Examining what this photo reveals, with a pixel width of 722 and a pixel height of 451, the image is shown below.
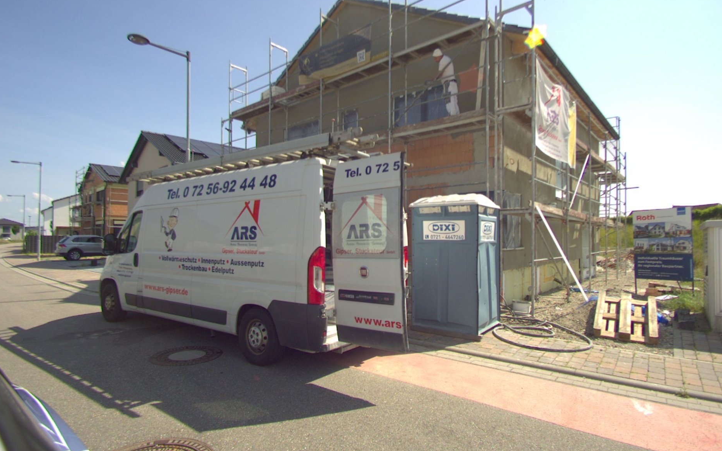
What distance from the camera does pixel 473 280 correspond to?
5.86 m

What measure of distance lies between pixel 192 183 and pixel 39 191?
2791 cm

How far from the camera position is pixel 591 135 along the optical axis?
11.6 m

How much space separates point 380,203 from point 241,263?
201 cm

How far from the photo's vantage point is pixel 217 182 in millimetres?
5160

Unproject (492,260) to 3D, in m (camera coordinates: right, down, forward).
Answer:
(2.13, 0.56, 6.32)

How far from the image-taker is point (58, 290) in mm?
11461

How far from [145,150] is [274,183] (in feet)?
78.1

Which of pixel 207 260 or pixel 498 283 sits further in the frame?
pixel 498 283

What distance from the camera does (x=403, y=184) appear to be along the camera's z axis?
362 centimetres

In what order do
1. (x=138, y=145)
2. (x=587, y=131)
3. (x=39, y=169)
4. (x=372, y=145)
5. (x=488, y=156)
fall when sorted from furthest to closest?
(x=39, y=169), (x=138, y=145), (x=587, y=131), (x=488, y=156), (x=372, y=145)

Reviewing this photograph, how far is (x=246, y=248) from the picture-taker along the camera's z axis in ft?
15.2

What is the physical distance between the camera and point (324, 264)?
13.6 feet

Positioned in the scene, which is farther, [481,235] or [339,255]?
[481,235]

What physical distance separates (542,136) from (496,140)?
254 cm

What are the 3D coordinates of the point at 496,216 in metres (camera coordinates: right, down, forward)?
(2.32, -0.15, 6.64)

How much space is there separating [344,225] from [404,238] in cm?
69

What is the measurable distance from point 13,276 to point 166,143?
10.1 meters

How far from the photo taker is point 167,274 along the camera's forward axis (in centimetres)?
565

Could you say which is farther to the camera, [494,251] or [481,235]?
[494,251]

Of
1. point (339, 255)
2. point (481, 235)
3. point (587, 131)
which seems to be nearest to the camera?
point (339, 255)

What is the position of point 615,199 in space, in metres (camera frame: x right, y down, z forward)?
(9.97, -1.00, 15.28)

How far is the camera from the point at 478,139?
9.37 metres
